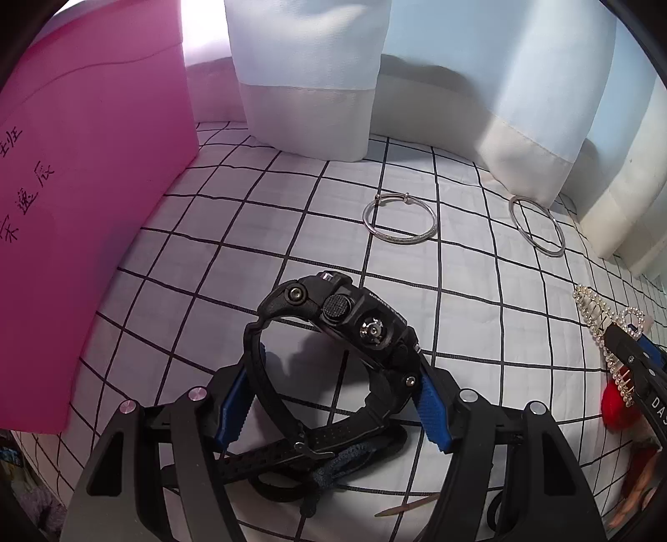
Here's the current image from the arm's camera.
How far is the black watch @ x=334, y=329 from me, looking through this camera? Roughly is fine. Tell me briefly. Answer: The depth of the black watch @ x=334, y=329 is 8 centimeters.
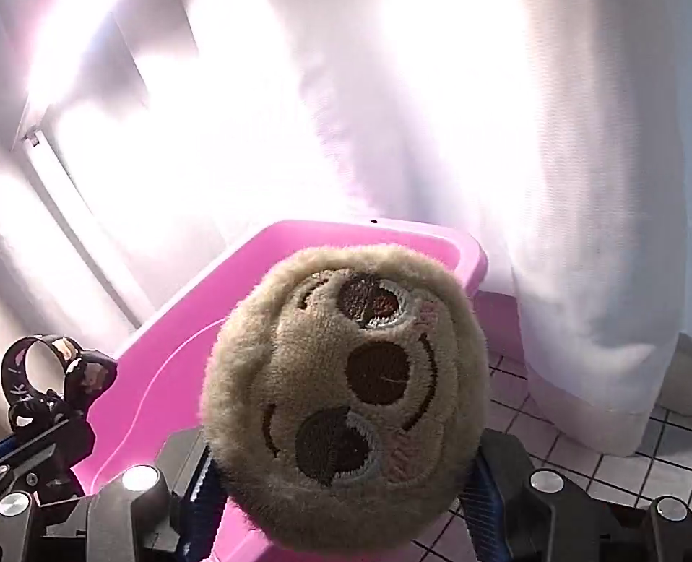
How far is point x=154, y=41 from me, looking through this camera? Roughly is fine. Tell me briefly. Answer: The depth of point x=154, y=41 is 36 centimeters.
